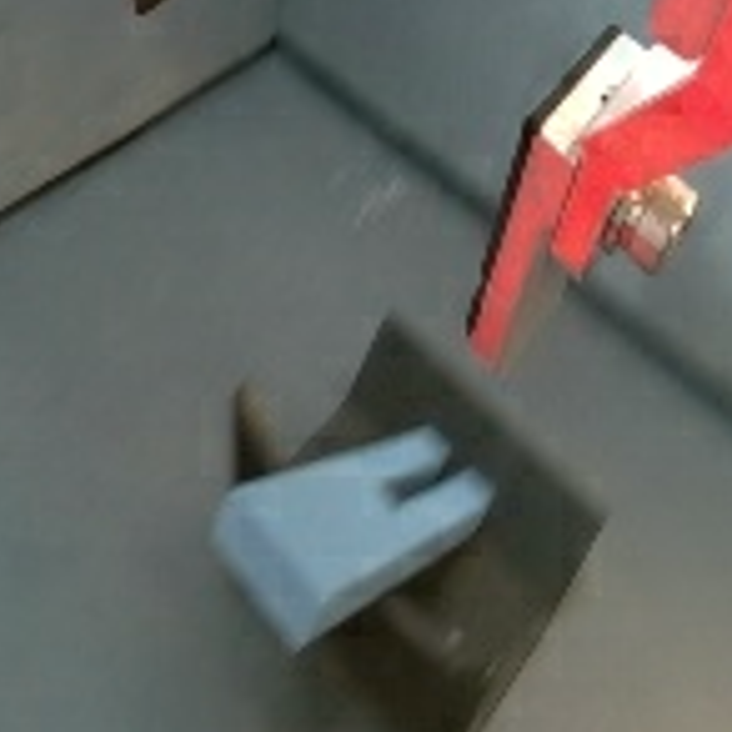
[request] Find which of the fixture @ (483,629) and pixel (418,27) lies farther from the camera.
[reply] Pixel (418,27)
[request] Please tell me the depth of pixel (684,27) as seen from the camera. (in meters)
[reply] Approximately 0.10 metres
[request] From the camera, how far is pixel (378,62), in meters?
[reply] Approximately 0.52 metres
